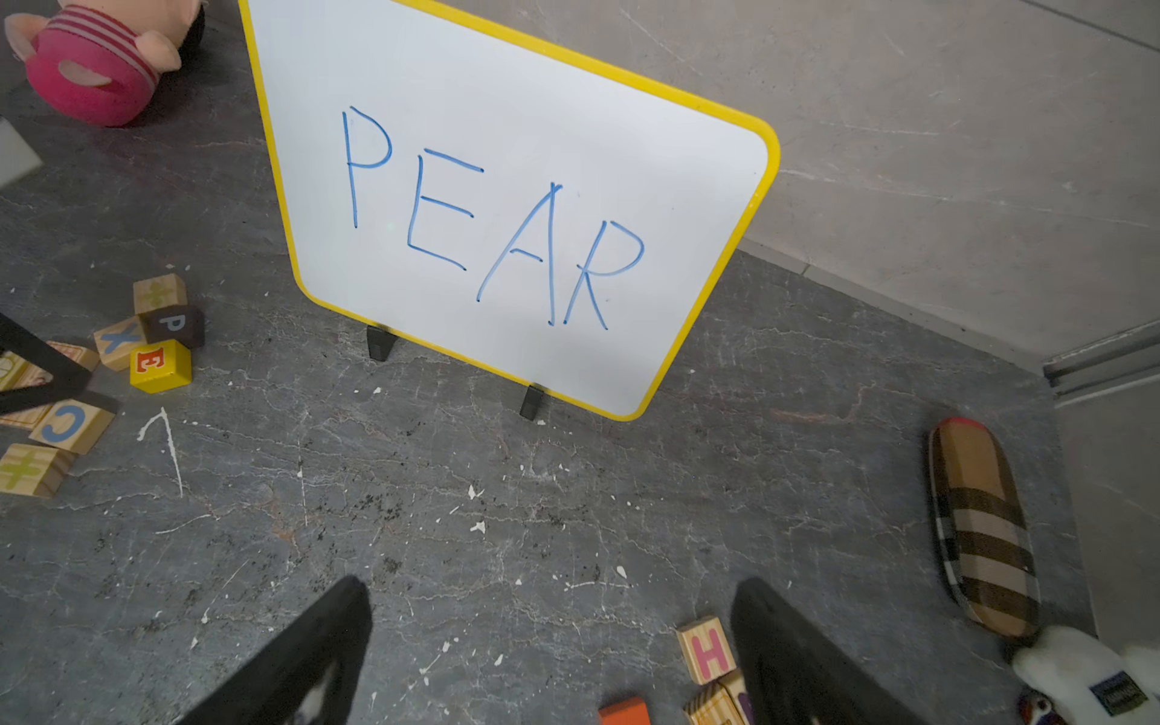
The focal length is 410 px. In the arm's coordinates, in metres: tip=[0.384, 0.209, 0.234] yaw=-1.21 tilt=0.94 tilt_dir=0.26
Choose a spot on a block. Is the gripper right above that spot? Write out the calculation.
Block: pixel (707, 650)
Spot straight below the gripper: (516, 588)
Gap right in the picture ≈ 0.133 m
Gap up in the picture ≈ -0.034 m
Picture right, in the arm's axes = (cos(yaw), sin(yaw)) = (cos(-1.21), sin(-1.21)) = (0.353, -0.936)
Picture up, in the arm's axes = (-sin(yaw), cos(yaw)) = (0.936, 0.353)
Move = gap right * picture right + gap up * picture up = 0.133 * (0.353, -0.936) + (-0.034) * (0.936, 0.353) = (0.015, -0.136) m
Goal = tip + move = (0.384, 0.209) + (0.015, -0.136) = (0.399, 0.073) m
Distance to move = sqrt(0.015^2 + (-0.136)^2) = 0.137 m
Lined up (within 0.02 m)? 0.137 >= 0.02, so no
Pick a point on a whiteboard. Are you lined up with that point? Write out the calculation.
Whiteboard: pixel (521, 200)
Spot straight below the gripper: (516, 588)
Gap right in the picture ≈ -0.016 m
Gap up in the picture ≈ 0.196 m
Picture right, in the arm's axes = (cos(yaw), sin(yaw)) = (cos(-1.21), sin(-1.21)) = (0.353, -0.936)
Picture up, in the arm's axes = (-sin(yaw), cos(yaw)) = (0.936, 0.353)
Move = gap right * picture right + gap up * picture up = -0.016 * (0.353, -0.936) + 0.196 * (0.936, 0.353) = (0.178, 0.084) m
Goal = tip + move = (0.384, 0.209) + (0.178, 0.084) = (0.562, 0.293) m
Distance to move = sqrt(0.178^2 + 0.084^2) = 0.197 m
Lined up (within 0.02 m)? 0.197 >= 0.02, so no
